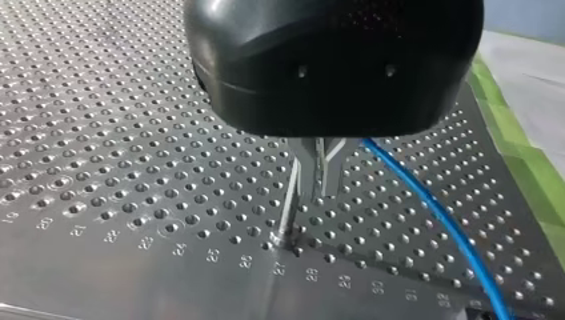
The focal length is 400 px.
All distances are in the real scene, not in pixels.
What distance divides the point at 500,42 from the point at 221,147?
595 mm

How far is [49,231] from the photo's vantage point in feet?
0.771

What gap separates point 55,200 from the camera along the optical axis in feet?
0.833

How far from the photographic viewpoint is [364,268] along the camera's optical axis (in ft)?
0.827

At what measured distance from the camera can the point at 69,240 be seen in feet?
0.762

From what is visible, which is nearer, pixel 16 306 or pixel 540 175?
pixel 16 306

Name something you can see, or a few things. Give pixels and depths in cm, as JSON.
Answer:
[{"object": "thin upright post", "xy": [289, 208], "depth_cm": 24.1}]

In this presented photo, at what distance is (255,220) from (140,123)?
139mm

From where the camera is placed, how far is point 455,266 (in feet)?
0.871

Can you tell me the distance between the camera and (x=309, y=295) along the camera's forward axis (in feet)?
0.753

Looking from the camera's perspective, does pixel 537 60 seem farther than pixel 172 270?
Yes

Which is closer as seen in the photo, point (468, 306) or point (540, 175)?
point (468, 306)

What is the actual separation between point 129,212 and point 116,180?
0.111ft

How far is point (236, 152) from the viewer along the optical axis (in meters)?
0.323

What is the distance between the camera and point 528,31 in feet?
2.631

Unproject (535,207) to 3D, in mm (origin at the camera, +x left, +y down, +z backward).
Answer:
(-202, 28, -332)

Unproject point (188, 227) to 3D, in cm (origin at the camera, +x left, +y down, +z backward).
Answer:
(6.2, 3.4, -25.5)

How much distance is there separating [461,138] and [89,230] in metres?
0.338
